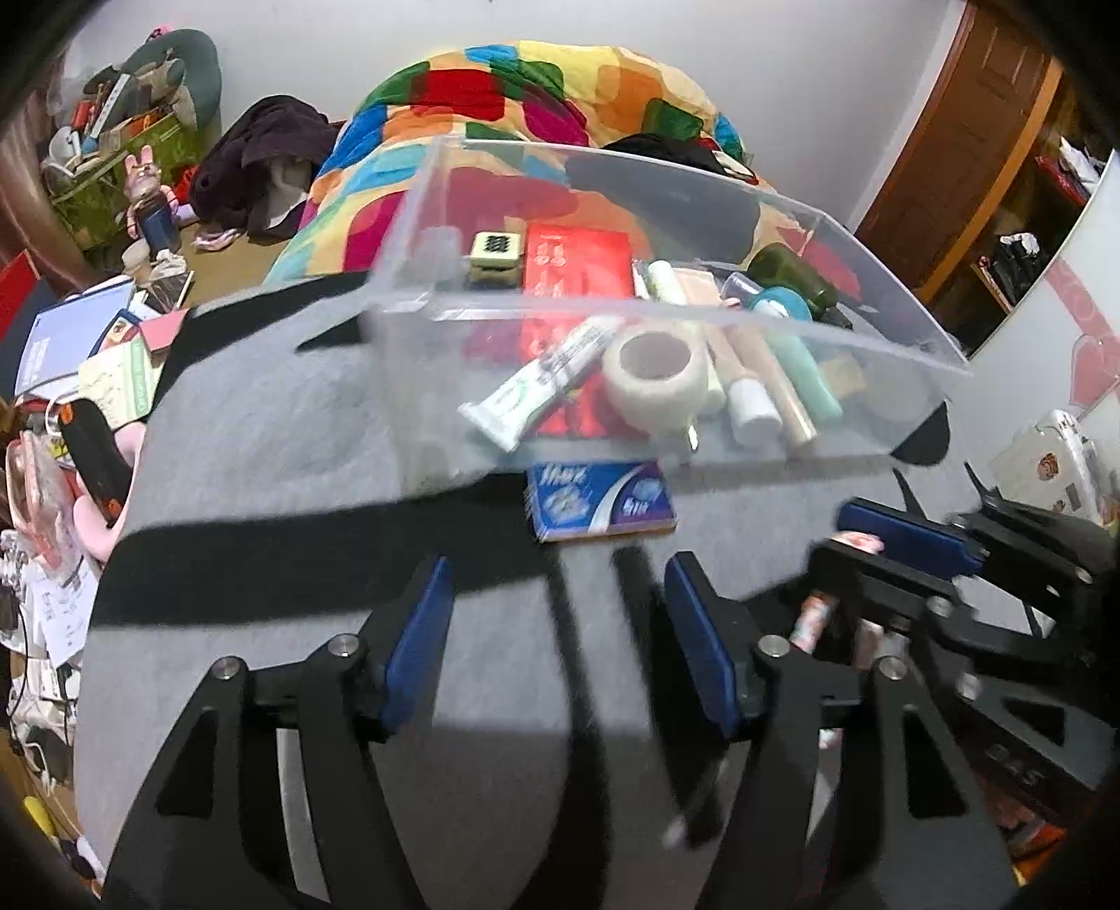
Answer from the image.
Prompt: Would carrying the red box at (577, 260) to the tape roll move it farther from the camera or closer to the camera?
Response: Closer.

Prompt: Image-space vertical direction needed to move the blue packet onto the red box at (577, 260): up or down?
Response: Up.

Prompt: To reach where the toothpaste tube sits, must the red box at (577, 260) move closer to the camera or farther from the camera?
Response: Closer.

